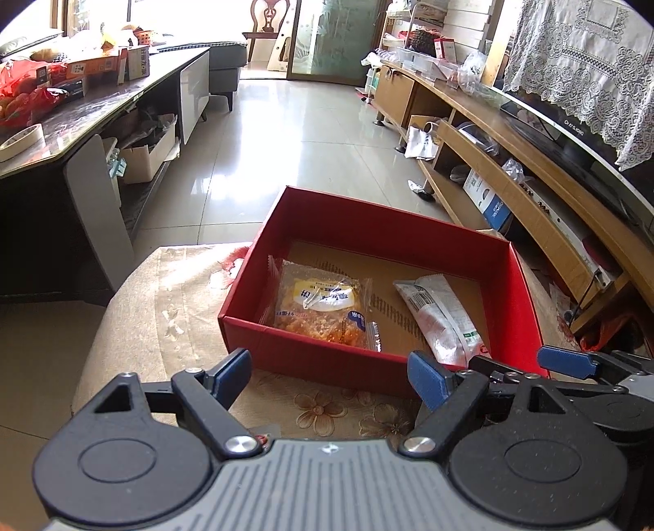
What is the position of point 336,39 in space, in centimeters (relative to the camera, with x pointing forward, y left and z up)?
(195.1, -5.4, 206.5)

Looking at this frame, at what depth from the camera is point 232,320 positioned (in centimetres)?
19.8

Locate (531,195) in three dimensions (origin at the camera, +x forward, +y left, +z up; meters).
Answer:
(0.533, -0.436, 0.193)

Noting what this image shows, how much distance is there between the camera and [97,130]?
0.976 ft

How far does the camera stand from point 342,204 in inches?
12.45

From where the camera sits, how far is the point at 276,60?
2.22m

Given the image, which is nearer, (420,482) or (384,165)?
(420,482)

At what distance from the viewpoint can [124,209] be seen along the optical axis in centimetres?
55.3

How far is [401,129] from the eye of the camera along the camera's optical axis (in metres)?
1.15

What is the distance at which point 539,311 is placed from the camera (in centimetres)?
34.1

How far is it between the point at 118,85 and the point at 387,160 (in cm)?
103.2

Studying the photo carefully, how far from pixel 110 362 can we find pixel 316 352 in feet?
0.64

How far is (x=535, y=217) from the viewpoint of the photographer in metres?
0.50

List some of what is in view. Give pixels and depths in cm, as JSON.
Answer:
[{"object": "red box", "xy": [368, 233], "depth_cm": 33.5}, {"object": "wooden TV cabinet", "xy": [527, 163], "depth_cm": 47.8}, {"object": "tiled floor", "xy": [294, 135], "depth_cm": 121.7}, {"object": "beige floral cloth", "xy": [171, 302], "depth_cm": 27.2}]

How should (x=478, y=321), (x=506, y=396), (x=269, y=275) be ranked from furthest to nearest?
(x=478, y=321), (x=269, y=275), (x=506, y=396)

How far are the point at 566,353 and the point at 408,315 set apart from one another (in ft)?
0.56

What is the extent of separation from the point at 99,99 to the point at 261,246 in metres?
0.53
